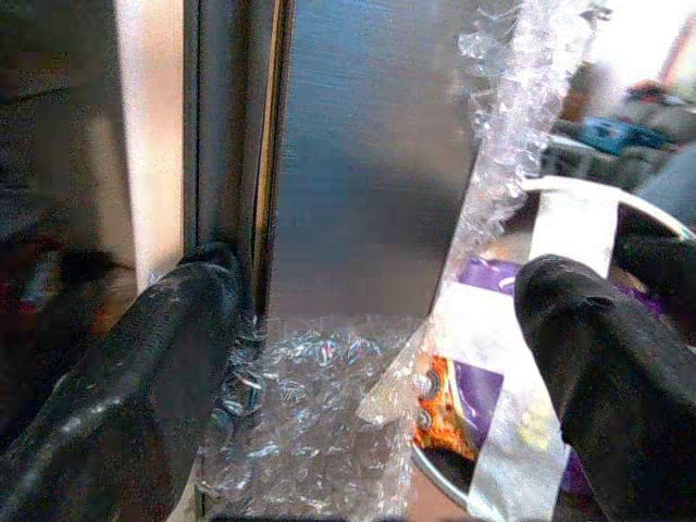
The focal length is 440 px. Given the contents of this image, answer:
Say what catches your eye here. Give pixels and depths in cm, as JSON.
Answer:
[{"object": "stainless fridge door", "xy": [369, 163], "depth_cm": 9.7}]

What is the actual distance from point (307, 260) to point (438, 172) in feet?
0.130

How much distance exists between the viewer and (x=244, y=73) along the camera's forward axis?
8.5cm

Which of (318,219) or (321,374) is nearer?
(318,219)

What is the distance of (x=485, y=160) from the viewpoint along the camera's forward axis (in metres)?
0.123

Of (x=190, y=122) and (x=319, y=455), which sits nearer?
(x=190, y=122)

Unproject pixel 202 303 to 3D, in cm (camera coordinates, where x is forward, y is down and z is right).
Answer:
(7.7, 0.8, -2.6)

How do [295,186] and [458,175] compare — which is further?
[458,175]

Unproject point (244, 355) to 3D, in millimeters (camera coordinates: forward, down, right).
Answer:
(107, 23, -26)

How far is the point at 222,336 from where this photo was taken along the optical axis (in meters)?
0.086

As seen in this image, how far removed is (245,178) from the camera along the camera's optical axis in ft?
0.307

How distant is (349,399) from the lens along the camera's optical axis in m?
0.123

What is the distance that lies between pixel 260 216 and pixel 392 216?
0.032m

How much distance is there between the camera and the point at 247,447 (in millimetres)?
118

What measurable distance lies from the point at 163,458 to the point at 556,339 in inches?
2.74

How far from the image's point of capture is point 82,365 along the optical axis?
60 mm

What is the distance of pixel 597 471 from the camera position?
7.0cm
